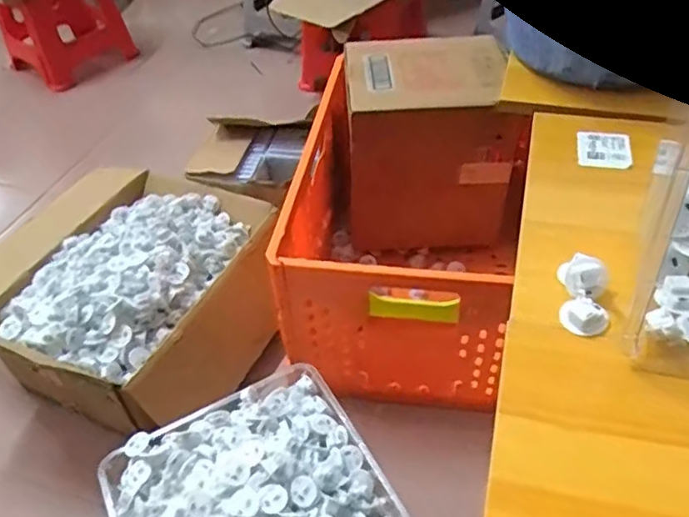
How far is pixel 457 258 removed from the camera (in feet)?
4.06

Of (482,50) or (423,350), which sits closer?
(423,350)

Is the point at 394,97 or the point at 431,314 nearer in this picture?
the point at 431,314

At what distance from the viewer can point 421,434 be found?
98.8 cm

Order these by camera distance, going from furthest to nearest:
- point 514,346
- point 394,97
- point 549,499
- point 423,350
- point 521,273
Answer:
point 394,97
point 423,350
point 521,273
point 514,346
point 549,499

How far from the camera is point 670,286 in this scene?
451 mm

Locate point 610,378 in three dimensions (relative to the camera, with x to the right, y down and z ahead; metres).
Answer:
(0.179, 0.081, 0.415)

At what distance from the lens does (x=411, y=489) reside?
1.00 meters

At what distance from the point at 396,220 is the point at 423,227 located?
0.191 feet

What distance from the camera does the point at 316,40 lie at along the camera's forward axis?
1.67 m

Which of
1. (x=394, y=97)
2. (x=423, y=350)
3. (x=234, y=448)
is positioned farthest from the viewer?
(x=394, y=97)

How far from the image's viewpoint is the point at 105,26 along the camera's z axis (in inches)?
75.75

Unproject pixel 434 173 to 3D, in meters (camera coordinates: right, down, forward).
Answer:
(0.161, -0.153, 1.098)

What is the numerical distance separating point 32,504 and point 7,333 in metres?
0.34

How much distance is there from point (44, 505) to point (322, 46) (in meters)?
1.27

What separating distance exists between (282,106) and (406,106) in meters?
0.99

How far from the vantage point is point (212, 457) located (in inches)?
30.58

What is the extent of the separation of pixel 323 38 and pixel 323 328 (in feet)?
3.50

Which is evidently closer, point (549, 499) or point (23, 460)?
point (549, 499)

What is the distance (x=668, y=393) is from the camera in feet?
1.33

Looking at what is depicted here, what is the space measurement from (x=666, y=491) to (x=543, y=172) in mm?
329

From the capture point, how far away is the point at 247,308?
1.08m

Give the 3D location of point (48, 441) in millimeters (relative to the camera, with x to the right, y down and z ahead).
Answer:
(-495, 306, 1028)
